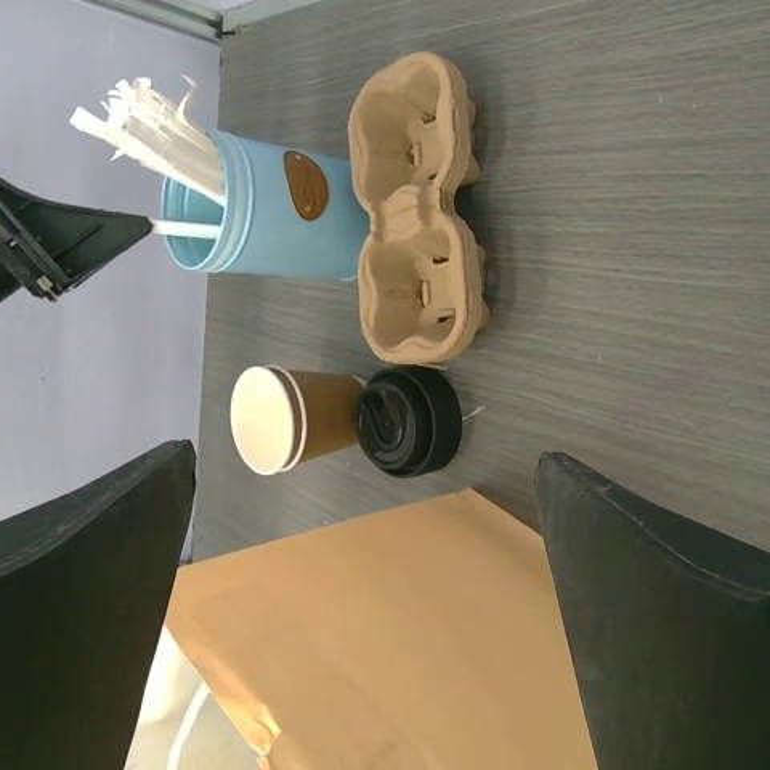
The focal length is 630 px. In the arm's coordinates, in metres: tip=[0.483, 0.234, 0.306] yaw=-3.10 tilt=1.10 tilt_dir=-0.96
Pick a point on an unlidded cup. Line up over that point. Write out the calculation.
Unlidded cup: pixel (292, 417)
Spot straight below the gripper: (748, 410)
Error right in the image ~ -0.286 m
Error up in the image ~ -0.017 m
Image right, in the arm's axes = (cos(yaw), sin(yaw)) = (cos(-3.10), sin(-3.10)) = (-0.999, -0.042)
Image up, in the arm's axes = (-sin(yaw), cos(yaw)) = (0.042, -0.999)
Move = error right * image right + error up * image up = -0.286 * (-0.999, -0.042) + (-0.017) * (0.042, -0.999) = (0.285, 0.029) m
Target = tip + move = (0.483, 0.234) + (0.285, 0.029) = (0.768, 0.263) m
Length of the move = sqrt(0.285**2 + 0.029**2) = 0.286 m
Lined up already (within 0.02 m)? 0.286 >= 0.02, so no
